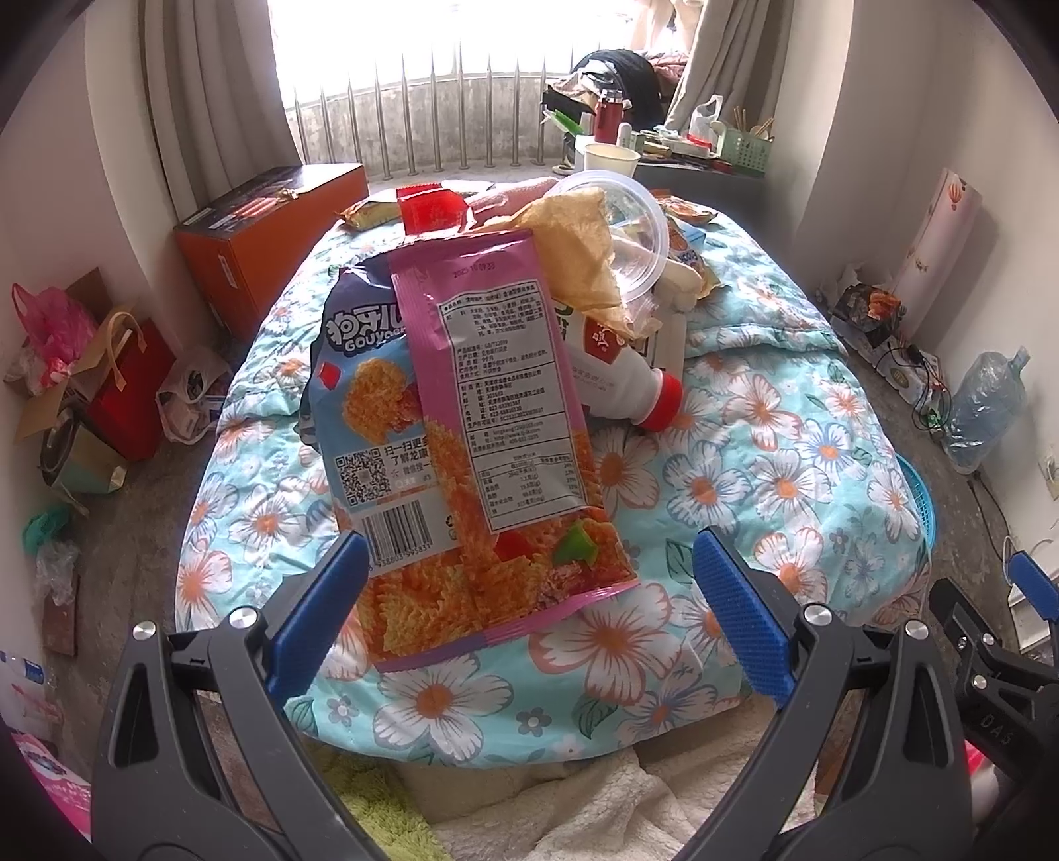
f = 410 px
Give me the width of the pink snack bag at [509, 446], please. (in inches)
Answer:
approximately 3.1 in
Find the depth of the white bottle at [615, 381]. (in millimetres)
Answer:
approximately 240 mm
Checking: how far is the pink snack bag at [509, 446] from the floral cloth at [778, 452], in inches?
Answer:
approximately 8.0 in
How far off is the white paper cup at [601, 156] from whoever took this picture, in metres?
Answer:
approximately 0.425 m
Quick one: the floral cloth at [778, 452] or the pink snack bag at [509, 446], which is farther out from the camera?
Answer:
the floral cloth
